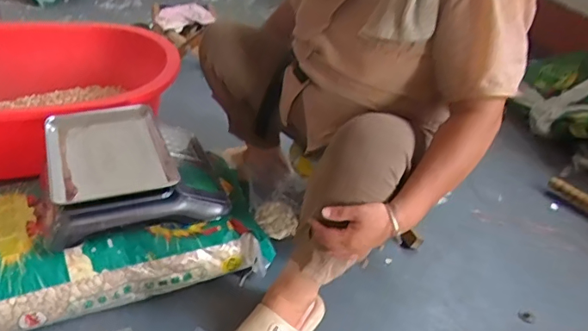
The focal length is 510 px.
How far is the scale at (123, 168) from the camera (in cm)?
106.9
